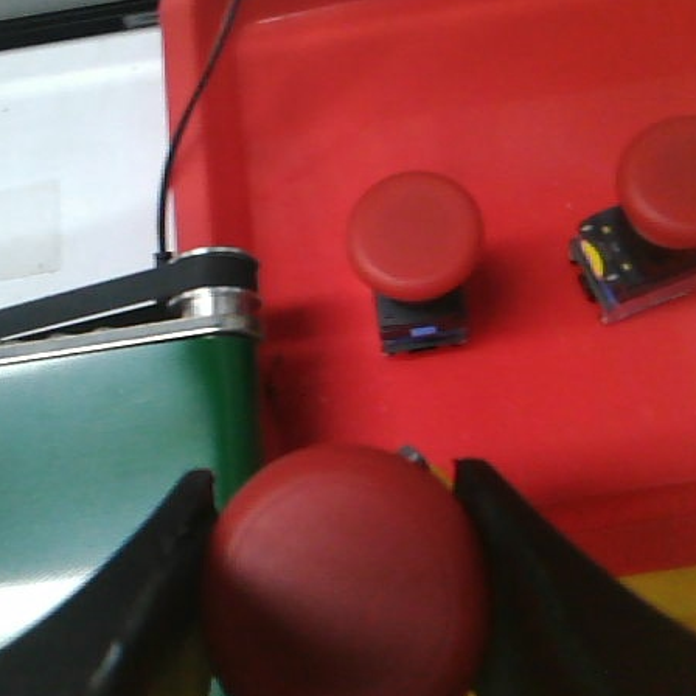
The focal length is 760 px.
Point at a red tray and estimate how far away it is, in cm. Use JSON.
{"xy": [508, 78], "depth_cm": 30.7}
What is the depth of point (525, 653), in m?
0.078
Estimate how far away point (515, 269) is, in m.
0.282
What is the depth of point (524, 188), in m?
0.292
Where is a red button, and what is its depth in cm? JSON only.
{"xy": [415, 226], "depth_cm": 21.1}
